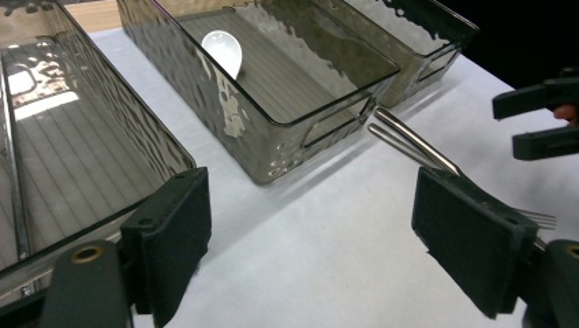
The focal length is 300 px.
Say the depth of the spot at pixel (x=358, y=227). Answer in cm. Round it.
Roughly 25 centimeters from the viewpoint.
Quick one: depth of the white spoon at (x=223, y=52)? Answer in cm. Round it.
Estimated at 31 centimeters.
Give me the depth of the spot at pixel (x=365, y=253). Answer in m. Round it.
That's 0.24 meters.
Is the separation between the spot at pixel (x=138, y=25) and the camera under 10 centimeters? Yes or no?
no
